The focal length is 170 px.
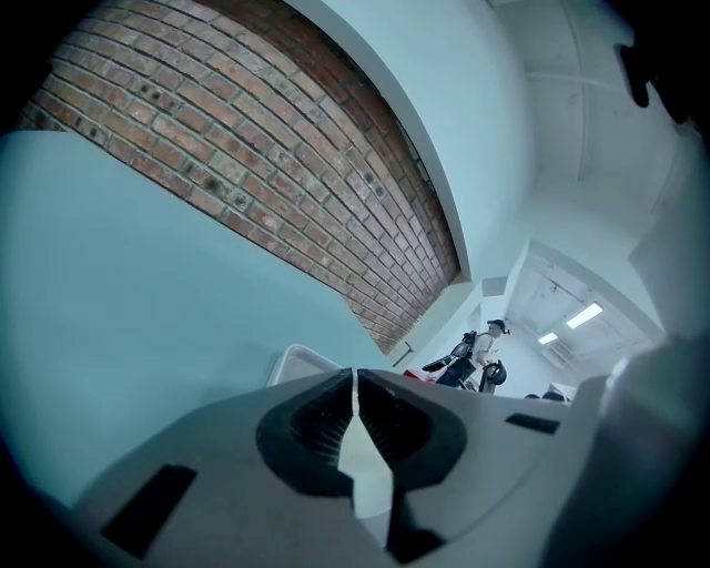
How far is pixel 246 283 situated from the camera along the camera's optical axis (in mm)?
317

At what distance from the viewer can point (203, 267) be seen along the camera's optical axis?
0.24 m

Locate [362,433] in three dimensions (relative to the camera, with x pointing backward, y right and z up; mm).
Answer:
(-176, 10, -193)

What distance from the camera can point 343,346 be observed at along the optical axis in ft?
1.28

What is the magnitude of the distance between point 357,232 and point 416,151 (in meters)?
0.45

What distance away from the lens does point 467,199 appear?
723 millimetres

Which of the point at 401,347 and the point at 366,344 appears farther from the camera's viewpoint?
the point at 401,347

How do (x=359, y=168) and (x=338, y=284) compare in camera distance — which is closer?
(x=359, y=168)

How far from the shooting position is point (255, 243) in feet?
1.71

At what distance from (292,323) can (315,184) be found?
0.47 m

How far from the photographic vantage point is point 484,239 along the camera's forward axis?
3.391 feet

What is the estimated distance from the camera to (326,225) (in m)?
0.62

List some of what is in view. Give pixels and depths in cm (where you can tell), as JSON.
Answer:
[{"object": "person", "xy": [483, 350]}, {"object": "table", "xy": [132, 279]}, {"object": "brick wall", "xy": [277, 168], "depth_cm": 43.7}, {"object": "tray", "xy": [298, 362], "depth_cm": 22.0}]

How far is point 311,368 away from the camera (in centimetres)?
22.7

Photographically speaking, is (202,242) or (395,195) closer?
(202,242)

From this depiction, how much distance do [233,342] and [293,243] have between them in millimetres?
467

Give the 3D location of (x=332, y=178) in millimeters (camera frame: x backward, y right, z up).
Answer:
(-532, -79, 380)

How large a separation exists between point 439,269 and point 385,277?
0.53 meters
